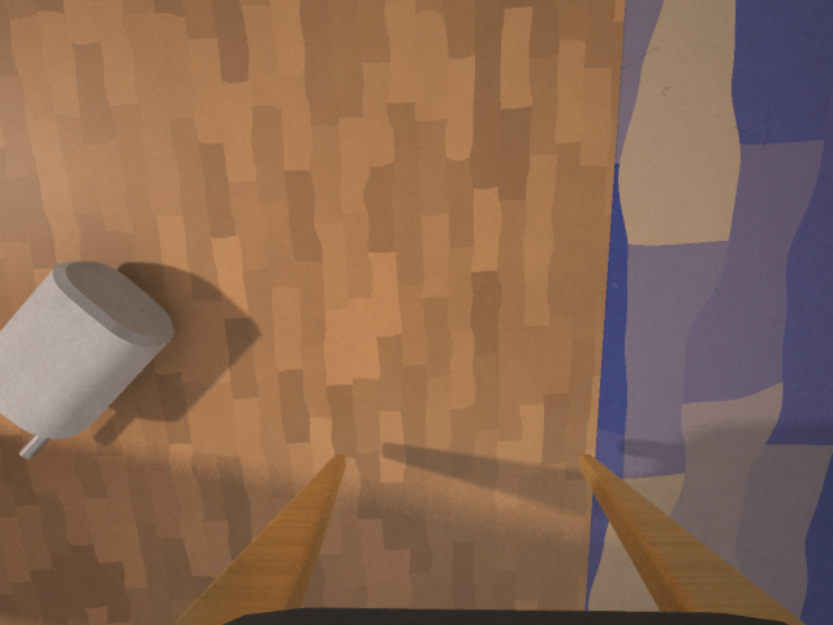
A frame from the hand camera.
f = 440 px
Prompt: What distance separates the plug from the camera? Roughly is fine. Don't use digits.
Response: Twelve centimetres.

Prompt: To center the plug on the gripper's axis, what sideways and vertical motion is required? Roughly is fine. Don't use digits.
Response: Eleven centimetres left and four centimetres up.

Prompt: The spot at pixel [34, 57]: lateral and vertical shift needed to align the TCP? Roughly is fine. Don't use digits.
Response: Thirteen centimetres left and twelve centimetres up.

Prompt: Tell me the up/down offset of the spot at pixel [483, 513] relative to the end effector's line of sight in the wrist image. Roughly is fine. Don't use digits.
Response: Three centimetres down.

